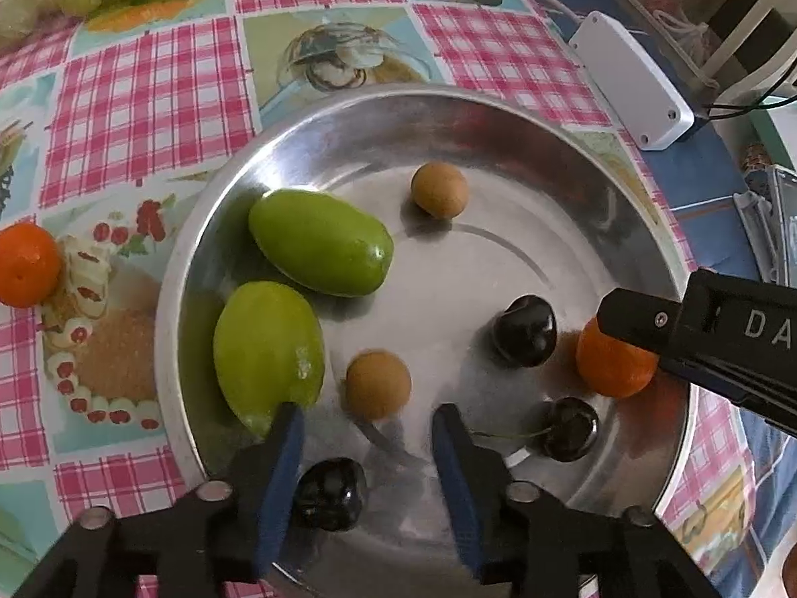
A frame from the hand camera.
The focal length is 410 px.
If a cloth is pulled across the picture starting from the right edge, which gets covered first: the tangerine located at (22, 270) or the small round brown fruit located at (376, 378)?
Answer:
The small round brown fruit
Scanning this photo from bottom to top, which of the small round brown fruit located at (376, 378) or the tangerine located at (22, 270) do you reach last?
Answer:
The tangerine
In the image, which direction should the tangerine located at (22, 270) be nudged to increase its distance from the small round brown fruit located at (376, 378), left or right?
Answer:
Left
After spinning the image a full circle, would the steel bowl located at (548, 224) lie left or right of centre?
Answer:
Right
